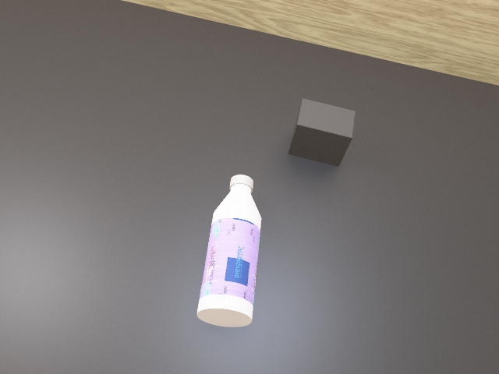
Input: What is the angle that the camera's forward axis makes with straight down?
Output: 34°
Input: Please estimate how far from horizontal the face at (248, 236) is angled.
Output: 30°
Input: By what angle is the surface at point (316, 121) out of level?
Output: 0°
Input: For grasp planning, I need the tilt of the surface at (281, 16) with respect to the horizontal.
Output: 90°
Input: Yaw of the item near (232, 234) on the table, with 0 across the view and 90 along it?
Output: 84°
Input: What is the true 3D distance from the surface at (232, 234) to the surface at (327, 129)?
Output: 205 mm
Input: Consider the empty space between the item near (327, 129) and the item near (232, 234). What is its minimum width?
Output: 94 mm
